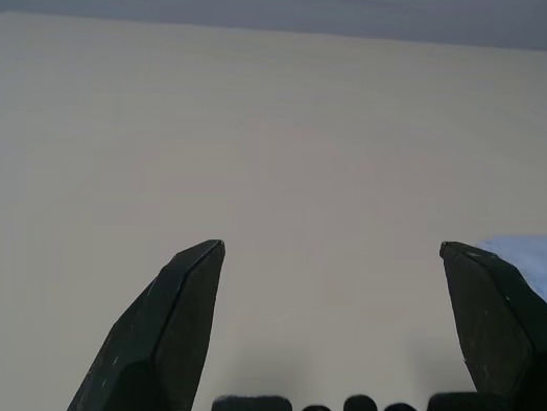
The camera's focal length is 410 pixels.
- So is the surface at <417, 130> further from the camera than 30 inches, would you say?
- no
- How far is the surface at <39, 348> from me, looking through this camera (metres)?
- 0.187 metres
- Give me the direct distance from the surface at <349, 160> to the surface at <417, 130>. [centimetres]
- 11.6 centimetres
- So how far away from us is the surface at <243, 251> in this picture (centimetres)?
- 25.1 centimetres
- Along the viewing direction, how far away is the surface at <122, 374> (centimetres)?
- 7.2 centimetres
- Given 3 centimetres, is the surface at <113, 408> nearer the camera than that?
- no
